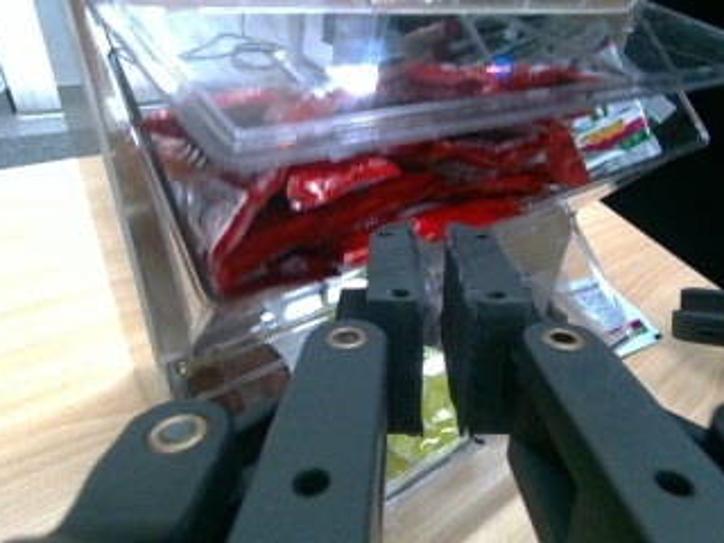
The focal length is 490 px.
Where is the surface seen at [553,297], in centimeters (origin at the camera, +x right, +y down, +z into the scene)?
(13.2, 1.8, 32.9)

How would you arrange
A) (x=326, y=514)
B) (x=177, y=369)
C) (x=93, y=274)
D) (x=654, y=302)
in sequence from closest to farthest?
(x=326, y=514)
(x=177, y=369)
(x=93, y=274)
(x=654, y=302)

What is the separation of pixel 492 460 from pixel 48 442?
0.867 ft

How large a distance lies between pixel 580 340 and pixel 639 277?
484mm

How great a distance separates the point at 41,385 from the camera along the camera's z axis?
0.308m

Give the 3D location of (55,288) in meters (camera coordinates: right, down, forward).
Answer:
(-0.215, 0.012, 0.360)

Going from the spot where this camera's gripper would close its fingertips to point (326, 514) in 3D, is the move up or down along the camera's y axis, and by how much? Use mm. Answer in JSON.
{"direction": "down", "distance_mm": 27}

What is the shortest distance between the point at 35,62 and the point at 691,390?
84.55 inches

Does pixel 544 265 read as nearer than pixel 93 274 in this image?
Yes

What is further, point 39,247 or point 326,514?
point 39,247

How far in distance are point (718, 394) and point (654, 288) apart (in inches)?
4.82

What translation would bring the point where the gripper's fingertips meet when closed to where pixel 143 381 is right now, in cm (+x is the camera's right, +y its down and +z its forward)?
(-13.6, 6.7, 18.1)

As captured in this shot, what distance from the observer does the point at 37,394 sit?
30.3 centimetres

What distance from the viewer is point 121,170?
0.141 m

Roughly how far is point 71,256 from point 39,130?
4.611ft

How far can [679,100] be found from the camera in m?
0.243

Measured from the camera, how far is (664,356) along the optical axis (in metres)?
0.413

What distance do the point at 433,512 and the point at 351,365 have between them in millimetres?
260

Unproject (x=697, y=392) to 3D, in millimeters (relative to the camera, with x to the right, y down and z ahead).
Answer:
(282, 102, 391)

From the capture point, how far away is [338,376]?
0.216 ft

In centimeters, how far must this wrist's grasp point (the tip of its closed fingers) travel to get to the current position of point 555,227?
23.8

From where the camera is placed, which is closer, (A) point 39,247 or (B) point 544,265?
(B) point 544,265

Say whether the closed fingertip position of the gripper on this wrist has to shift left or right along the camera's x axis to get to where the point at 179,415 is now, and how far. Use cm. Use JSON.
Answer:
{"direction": "left", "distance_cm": 3.5}

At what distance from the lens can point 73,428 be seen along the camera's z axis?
0.961 feet

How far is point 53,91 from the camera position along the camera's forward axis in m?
1.666

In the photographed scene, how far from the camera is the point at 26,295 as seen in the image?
352 mm

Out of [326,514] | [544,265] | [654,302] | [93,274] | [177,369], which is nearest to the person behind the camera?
[326,514]
